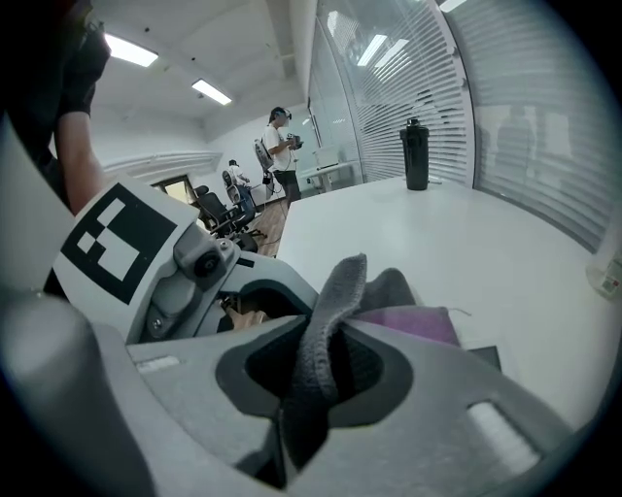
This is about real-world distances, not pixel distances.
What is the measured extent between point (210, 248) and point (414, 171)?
53.6 centimetres

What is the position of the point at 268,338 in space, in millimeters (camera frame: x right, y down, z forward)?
(-25, 52, 72)

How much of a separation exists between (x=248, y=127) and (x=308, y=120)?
167.8cm

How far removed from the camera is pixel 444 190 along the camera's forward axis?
356mm

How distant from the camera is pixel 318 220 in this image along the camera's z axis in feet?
1.269

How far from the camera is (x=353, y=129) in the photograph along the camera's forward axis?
1164 millimetres

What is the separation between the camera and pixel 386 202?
37.8 cm

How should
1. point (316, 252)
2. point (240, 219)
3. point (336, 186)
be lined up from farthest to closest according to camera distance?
point (336, 186) → point (240, 219) → point (316, 252)

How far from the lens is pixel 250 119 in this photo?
10.280 feet

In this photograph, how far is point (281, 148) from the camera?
167.6 centimetres

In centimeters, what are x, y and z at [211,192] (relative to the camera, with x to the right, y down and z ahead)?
(-186.7, -97.1, 228.1)

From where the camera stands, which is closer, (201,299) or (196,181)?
(201,299)

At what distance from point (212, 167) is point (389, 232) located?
16.560 ft

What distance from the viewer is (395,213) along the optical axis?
315mm

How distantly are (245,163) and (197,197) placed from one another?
2194 mm

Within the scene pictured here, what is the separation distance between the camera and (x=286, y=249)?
0.303m

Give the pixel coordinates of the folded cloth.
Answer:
(334, 312)

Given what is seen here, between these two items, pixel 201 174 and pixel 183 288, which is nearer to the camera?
pixel 183 288
